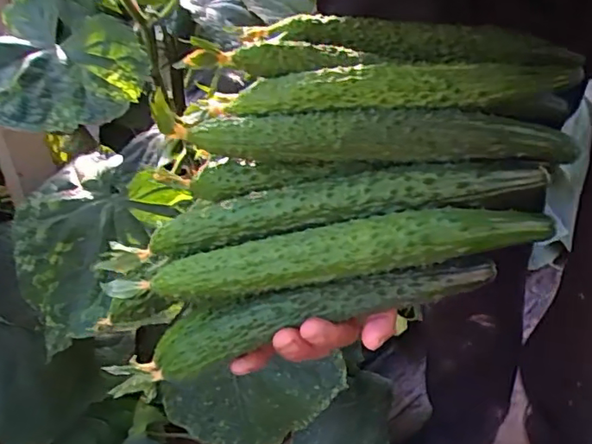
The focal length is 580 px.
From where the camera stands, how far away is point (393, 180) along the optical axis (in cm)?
36.1

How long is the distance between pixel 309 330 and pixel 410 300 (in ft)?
0.215

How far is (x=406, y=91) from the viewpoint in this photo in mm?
370

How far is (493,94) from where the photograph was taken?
1.238 ft

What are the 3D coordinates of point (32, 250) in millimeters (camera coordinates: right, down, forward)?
(-321, 34, 707)

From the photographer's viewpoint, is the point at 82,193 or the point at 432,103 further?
the point at 82,193

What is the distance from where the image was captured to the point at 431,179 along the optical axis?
35.7 cm

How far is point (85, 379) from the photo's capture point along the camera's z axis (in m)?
0.861

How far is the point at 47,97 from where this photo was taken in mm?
546

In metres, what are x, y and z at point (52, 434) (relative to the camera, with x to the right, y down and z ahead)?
(-0.323, 0.282, 0.769)

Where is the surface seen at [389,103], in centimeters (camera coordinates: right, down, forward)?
(6.0, -7.6, 37.3)

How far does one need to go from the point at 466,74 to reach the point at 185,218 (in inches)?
8.12

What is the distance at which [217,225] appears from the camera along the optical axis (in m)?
0.380

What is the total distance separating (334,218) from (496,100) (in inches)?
5.17

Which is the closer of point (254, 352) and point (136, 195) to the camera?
point (254, 352)

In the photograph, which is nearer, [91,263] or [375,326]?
[375,326]

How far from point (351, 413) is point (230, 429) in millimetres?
171

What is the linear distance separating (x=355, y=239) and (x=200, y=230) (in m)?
0.103

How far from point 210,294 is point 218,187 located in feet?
0.249

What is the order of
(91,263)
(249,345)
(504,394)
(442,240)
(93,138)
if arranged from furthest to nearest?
(93,138), (504,394), (91,263), (249,345), (442,240)

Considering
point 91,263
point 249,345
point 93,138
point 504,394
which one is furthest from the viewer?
point 93,138

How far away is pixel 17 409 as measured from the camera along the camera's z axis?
0.706 m

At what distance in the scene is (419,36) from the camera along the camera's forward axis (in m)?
0.430
